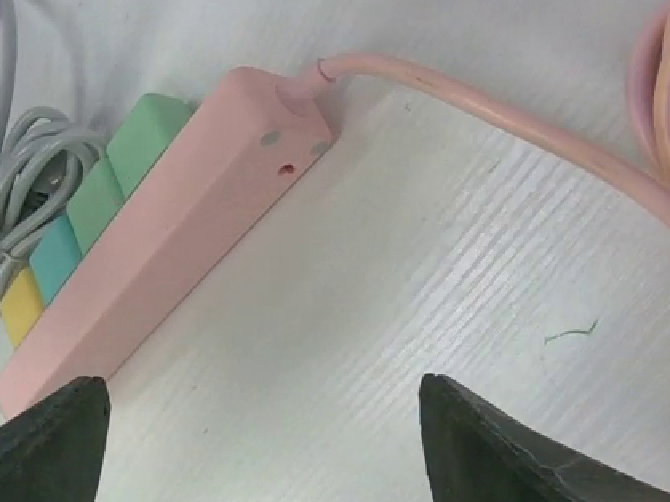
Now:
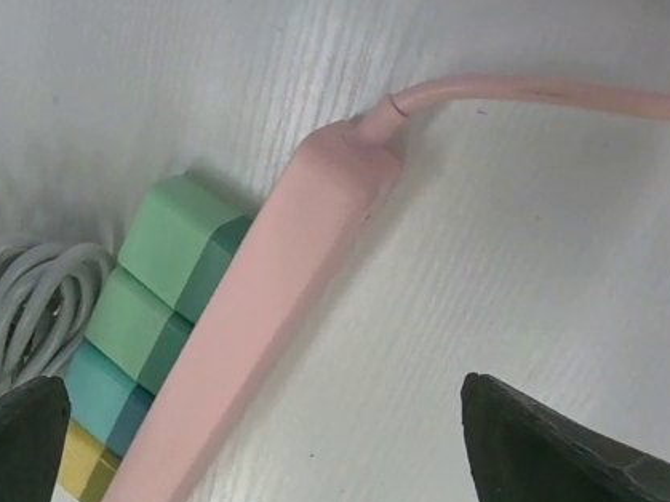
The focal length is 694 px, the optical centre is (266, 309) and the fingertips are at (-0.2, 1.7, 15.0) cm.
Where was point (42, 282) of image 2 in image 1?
[41, 149]
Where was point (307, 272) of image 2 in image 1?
[205, 188]
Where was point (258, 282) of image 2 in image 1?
[168, 186]
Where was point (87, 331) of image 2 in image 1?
[68, 205]
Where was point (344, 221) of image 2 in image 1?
[241, 150]
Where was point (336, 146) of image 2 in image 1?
[267, 91]
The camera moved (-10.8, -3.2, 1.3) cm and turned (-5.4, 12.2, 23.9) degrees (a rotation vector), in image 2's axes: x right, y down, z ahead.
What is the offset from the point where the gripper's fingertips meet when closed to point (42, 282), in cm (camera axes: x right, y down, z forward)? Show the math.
Match in image 1: (41, 149)
Lens distortion: small
Without the rotation = (41, 149) rotated by (5.4, -12.2, -23.9) degrees = (-209, 212)
Disparity in x = -209 - 42 = -251 px
Pixels from centre = -209 - 266 = -475 px
Depth = (focal length × move right - pixels from centre × move ahead) / disparity = (694 × (-10.8) - (-475) × 1.3) / (-251) = (-7495.2 - (-617.5)) / (-251) = -6877.7 / (-251) = 27.4 cm
Right of the camera = (x - centre x) × depth / focal length = (42 - 266) × 27.4 / 694 = -8.8 cm
Down from the camera = (y - centre y) × depth / focal length = (282 - 309) × 27.4 / 694 = -1.1 cm
Offset = (right, down, depth) - fingertips = (-8.8, -1.1, 27.4) - (-0.2, 1.7, 15.0) = (-8.6, -2.8, 12.4) cm
Would closing now pinch that exact spot? no
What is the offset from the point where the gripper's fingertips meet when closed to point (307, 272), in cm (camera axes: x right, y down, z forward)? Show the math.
Match in image 1: (205, 188)
Lens distortion: small
Without the rotation = (205, 188) rotated by (5.4, -12.2, -23.9) degrees = (-10, 183)
Disparity in x = -10 - 307 = -317 px
Pixels from centre = -10 - 266 = -276 px
Depth = (focal length × move right - pixels from centre × move ahead) / disparity = (694 × (-10.8) - (-276) × 1.3) / (-317) = (-7495.2 - (-358.8)) / (-317) = -7136.4 / (-317) = 22.5 cm
Right of the camera = (x - centre x) × depth / focal length = (307 - 266) × 22.5 / 694 = 1.3 cm
Down from the camera = (y - centre y) × depth / focal length = (272 - 309) × 22.5 / 694 = -1.2 cm
Offset = (right, down, depth) - fingertips = (1.3, -1.2, 22.5) - (-0.2, 1.7, 15.0) = (1.5, -2.9, 7.5) cm
Would closing now pinch that exact spot? no
